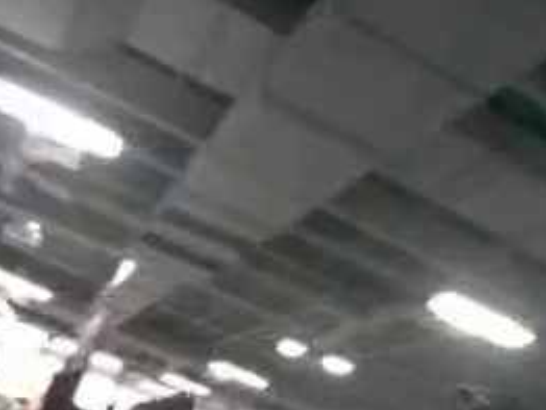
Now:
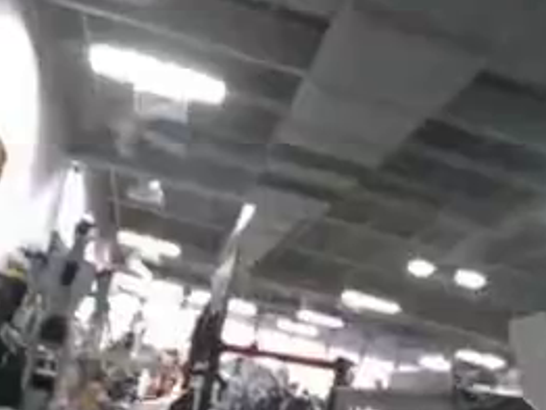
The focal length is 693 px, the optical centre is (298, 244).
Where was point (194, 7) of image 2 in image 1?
[103, 61]
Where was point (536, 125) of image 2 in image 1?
[414, 230]
